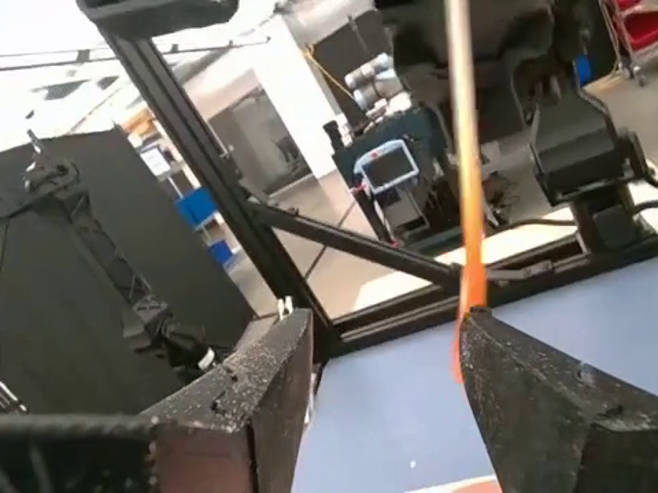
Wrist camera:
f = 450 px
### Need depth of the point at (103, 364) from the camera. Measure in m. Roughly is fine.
2.28 m

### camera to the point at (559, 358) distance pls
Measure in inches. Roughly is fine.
3 in

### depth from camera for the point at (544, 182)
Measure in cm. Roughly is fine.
42 cm

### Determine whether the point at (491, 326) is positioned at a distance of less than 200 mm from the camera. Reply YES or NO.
YES

